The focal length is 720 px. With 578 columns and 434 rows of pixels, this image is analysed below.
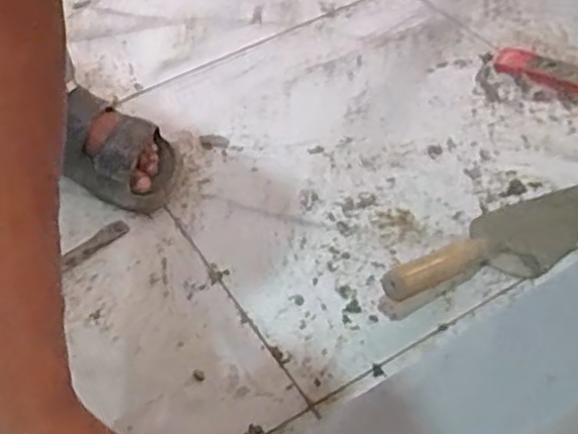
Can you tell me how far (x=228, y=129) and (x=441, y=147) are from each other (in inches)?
10.12

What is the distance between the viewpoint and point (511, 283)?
0.729 m

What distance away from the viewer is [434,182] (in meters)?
0.825

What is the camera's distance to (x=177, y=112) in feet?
2.998

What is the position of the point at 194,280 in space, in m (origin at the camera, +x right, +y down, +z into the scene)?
(-0.100, 0.066, 0.748)

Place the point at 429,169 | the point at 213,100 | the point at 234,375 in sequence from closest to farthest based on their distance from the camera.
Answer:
the point at 234,375 → the point at 429,169 → the point at 213,100

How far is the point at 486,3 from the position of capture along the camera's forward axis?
1.045 m

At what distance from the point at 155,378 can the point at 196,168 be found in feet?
0.922

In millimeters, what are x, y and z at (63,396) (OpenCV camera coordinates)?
(-109, 86, 335)

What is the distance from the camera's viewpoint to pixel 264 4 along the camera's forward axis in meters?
1.062

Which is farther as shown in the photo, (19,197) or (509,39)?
(509,39)

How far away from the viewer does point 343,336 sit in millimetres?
701

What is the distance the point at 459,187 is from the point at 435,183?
0.087 feet

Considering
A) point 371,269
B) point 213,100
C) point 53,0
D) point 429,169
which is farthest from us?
point 213,100

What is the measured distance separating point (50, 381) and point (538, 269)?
0.542 metres

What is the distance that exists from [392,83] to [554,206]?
26.4 centimetres

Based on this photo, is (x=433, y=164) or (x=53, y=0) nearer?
(x=53, y=0)

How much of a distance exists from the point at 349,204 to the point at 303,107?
0.564ft

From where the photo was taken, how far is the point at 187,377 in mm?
671

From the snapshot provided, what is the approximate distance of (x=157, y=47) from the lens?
1008mm

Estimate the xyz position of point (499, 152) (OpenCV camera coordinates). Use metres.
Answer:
(0.243, -0.074, 0.857)

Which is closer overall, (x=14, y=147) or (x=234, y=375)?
(x=14, y=147)

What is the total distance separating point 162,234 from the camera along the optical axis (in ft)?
2.588
